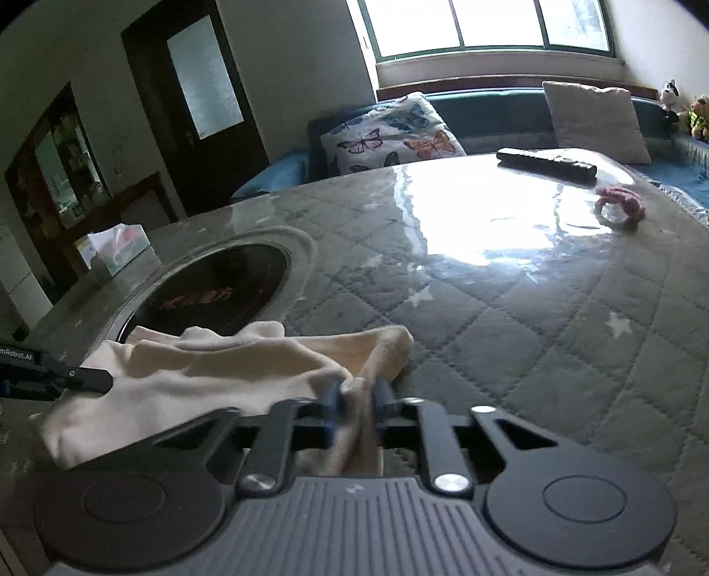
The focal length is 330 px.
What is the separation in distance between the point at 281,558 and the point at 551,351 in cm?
17.9

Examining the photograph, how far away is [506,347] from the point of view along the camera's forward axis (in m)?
0.18

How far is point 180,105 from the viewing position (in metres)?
1.97

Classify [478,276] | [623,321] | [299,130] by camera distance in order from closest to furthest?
[623,321], [478,276], [299,130]

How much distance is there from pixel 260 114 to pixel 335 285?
6.557 ft

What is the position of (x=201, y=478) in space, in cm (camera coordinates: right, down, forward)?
(-3.0, 3.4, 5.4)

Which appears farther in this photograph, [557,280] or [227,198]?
[227,198]

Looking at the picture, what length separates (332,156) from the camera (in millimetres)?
1498

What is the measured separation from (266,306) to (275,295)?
0.01 metres

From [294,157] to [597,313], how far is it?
171.2 cm

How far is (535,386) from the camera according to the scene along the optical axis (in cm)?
15.2

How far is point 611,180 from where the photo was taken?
323 millimetres

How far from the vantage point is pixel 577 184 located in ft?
1.09

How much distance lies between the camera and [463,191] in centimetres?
37.5

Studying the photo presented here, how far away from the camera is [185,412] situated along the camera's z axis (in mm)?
158

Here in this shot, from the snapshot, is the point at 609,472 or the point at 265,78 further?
the point at 265,78

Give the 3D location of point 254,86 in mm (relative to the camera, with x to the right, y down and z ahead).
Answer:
(-624, -1376, 1647)
